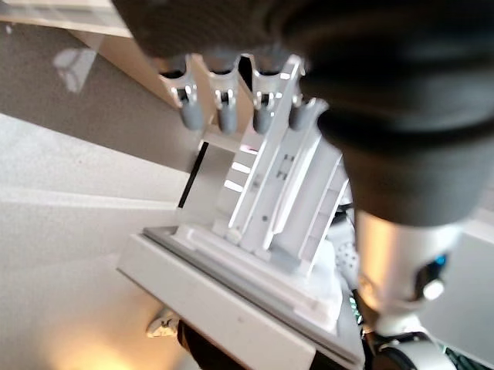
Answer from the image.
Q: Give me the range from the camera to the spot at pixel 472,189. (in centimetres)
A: About 6.1 cm from the camera.
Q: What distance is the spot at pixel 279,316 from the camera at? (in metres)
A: Approximately 0.233 m.
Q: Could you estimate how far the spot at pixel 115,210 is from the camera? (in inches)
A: I'd estimate 30.6 in.
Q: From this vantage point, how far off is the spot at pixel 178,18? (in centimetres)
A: Roughly 6.6 cm.
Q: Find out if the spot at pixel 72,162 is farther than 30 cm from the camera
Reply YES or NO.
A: YES
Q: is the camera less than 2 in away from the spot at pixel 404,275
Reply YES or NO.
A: NO
